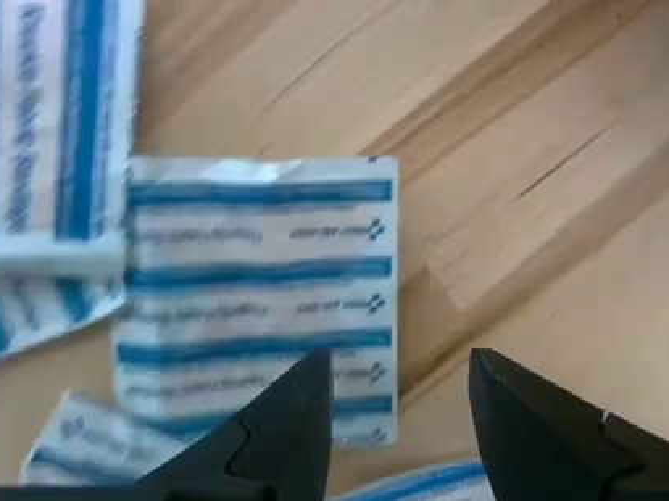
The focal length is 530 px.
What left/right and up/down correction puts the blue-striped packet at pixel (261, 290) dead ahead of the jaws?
0.032 m left and 0.017 m up
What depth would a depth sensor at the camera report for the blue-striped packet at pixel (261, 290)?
0.110 m
